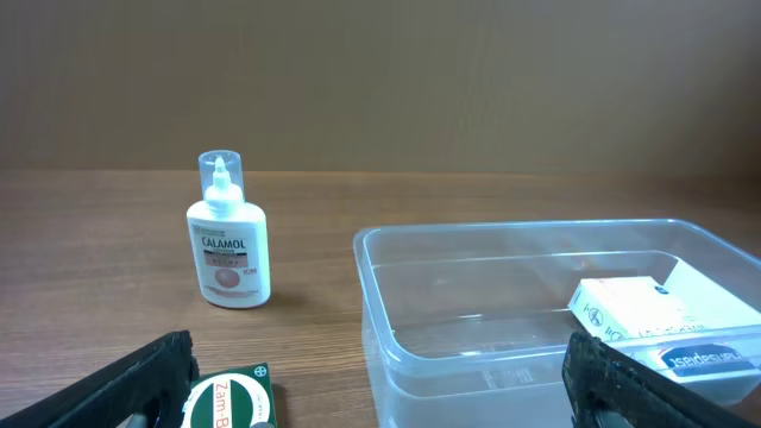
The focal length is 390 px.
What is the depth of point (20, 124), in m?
0.519
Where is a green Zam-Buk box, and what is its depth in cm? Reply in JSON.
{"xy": [231, 400], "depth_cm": 23.7}
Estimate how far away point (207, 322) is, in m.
0.326
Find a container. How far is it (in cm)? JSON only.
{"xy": [469, 284], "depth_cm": 34.0}
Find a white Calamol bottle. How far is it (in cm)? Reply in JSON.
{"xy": [226, 220], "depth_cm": 29.4}
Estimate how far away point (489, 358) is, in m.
0.195
